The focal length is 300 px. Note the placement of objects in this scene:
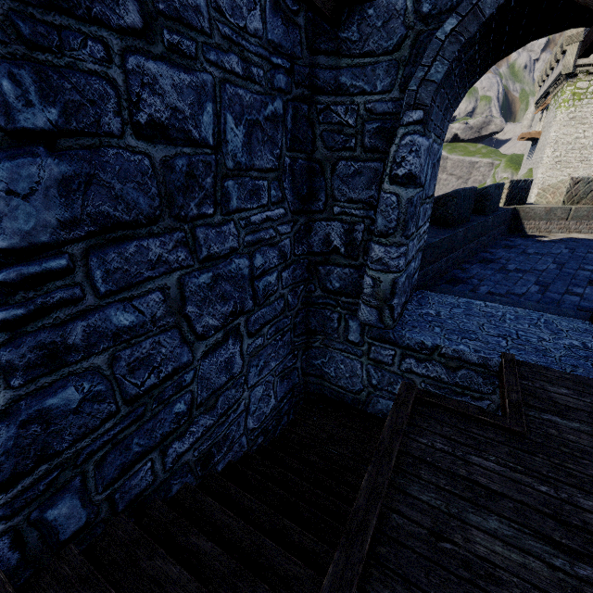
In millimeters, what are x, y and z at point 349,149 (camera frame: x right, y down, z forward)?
(734, -2024, 4086)

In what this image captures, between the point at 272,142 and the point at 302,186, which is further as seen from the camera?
the point at 302,186

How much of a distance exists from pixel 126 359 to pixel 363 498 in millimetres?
2242

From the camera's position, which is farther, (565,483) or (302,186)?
(302,186)

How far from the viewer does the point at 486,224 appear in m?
8.82

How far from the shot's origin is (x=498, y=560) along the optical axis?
198cm

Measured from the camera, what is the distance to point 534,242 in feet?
34.5

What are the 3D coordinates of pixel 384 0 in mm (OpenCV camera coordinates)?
(997, -3335, 3340)

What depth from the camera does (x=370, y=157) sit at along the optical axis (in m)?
3.99

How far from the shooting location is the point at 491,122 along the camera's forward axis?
6675 centimetres

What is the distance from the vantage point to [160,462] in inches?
124

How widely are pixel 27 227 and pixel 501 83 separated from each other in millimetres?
109908

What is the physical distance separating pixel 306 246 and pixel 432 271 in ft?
10.9

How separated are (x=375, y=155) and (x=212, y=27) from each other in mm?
2288

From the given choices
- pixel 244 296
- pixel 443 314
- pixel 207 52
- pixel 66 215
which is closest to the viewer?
pixel 66 215

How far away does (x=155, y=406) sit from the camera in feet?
9.62

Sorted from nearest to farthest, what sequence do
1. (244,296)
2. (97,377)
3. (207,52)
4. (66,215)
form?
(66,215), (97,377), (207,52), (244,296)

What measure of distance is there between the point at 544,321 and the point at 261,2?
6.03m

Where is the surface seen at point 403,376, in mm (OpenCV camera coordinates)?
(1772, 1327, 4910)

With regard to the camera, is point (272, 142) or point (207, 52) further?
point (272, 142)

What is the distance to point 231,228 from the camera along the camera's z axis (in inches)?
131

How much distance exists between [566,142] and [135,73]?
38.8 metres

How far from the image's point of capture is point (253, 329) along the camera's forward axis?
414 centimetres
